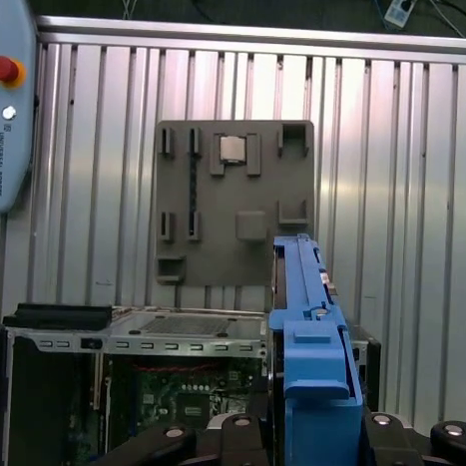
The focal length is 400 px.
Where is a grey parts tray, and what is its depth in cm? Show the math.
Location: (235, 199)
Edge pixels: (233, 121), (233, 284)
Apparent size = 284 - 121 = 163 px
Real size ≈ 21.6 cm
Depth = focal length × real size / apparent size = 400 × 21.6 / 163 = 53.0 cm
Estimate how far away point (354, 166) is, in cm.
53.5
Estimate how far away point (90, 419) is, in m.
0.500
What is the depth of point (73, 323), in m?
0.373
